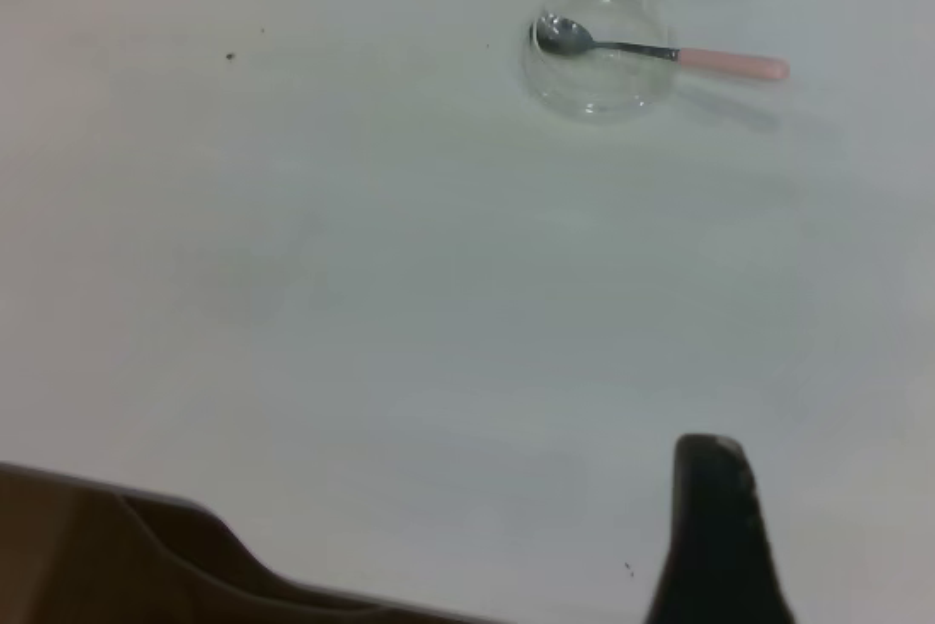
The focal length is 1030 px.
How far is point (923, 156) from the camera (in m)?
0.56
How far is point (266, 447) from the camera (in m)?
0.49
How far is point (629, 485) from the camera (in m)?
0.47
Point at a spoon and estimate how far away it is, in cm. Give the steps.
Position in the image: (562, 36)
Endpoints: (535, 30), (781, 79)
Span in pixels = √((781 - 535)² + (79 - 30)²) = 251 px
Real span ≈ 14.3 cm
Distance = focal length × real span / span in pixels = 1030 × 14.3 / 251 = 58.7 cm
